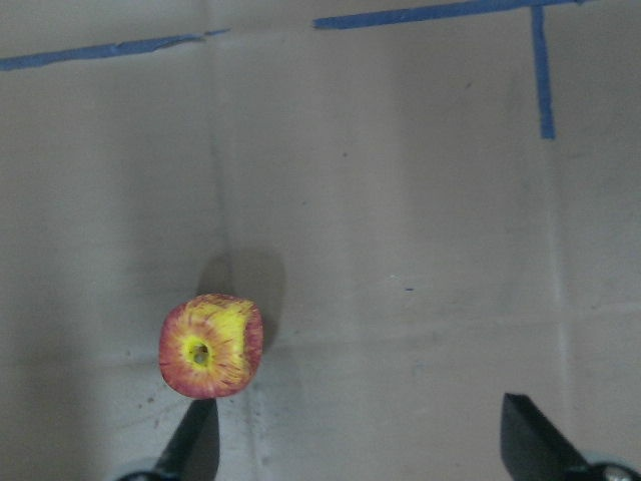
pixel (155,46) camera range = 0.344m
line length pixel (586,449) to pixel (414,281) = 0.186m
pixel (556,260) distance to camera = 0.346m
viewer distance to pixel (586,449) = 0.354m
